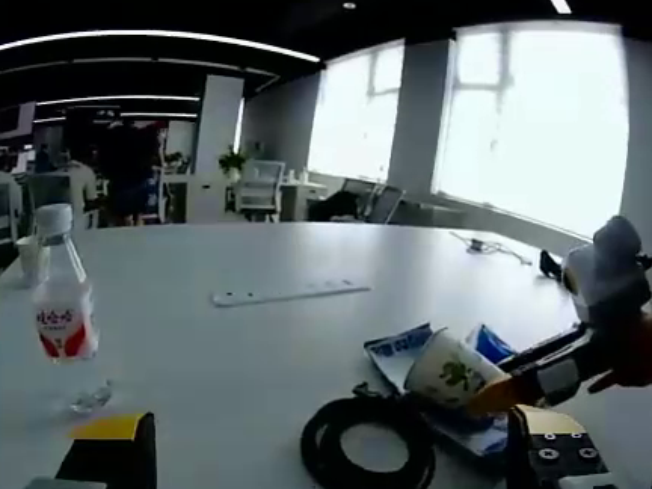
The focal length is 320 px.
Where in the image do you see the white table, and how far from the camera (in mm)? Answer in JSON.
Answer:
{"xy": [261, 359], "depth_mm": 331}

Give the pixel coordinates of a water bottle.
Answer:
(62, 307)

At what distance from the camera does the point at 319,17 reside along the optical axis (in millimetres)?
3154

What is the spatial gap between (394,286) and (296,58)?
4.821 metres

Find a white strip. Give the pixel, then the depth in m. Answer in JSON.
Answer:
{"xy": [289, 293], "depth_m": 0.524}

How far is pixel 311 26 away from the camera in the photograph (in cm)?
340.3

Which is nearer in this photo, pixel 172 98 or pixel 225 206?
pixel 225 206

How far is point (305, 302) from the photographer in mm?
497

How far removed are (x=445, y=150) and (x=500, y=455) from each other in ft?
9.526

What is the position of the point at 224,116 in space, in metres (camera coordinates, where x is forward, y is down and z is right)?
(5.163, -2.305, -1.782)

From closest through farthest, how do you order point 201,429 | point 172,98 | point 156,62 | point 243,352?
point 201,429, point 243,352, point 156,62, point 172,98

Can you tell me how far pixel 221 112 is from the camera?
5.122 metres

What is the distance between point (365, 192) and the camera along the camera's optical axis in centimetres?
279.7

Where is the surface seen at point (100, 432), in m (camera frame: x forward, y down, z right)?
(0.070, 0.058, -0.073)

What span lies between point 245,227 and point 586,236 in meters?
2.142

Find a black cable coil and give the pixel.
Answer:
(367,450)

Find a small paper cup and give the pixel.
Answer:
(30, 257)

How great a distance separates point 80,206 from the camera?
1799mm

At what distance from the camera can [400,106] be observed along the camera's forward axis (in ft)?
10.283

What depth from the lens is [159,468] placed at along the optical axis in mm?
166

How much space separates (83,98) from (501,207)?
6.492 m

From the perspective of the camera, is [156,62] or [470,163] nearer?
[470,163]
